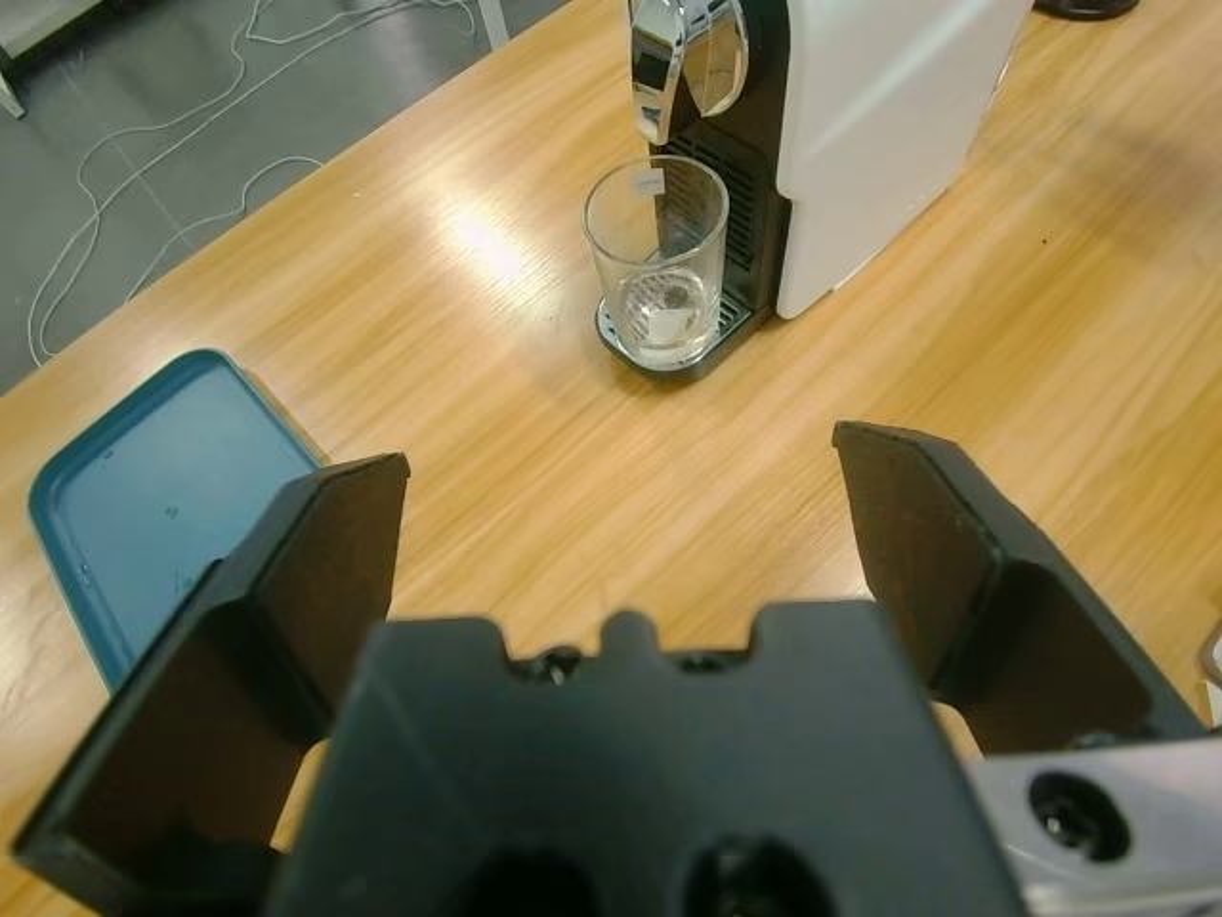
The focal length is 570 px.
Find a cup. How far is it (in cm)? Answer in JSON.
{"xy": [655, 214], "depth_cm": 31.9}
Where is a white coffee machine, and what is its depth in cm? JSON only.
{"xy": [833, 113], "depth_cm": 24.6}
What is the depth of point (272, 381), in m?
0.407
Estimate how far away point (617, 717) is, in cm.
4.9
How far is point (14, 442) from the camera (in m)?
0.416
